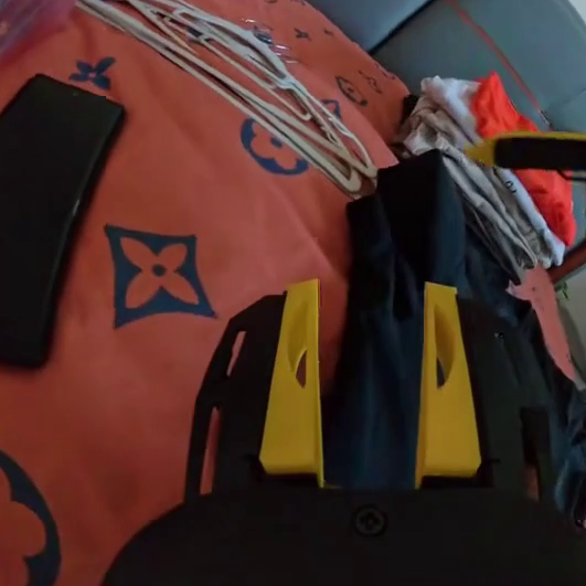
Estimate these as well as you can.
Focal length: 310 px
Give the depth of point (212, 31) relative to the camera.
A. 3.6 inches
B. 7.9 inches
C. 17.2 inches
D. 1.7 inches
C
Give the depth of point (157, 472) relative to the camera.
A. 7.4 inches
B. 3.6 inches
A
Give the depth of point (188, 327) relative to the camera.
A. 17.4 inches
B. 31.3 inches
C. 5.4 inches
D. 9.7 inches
D
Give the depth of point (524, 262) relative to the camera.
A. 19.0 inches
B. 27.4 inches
B
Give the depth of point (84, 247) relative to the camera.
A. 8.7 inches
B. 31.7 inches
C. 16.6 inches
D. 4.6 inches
A
